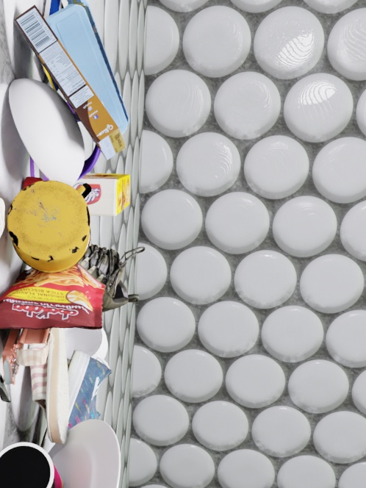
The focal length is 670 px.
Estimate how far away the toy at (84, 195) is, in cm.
93.1
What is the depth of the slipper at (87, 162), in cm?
106.5
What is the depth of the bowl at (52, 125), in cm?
85.0
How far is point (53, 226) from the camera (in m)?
0.768
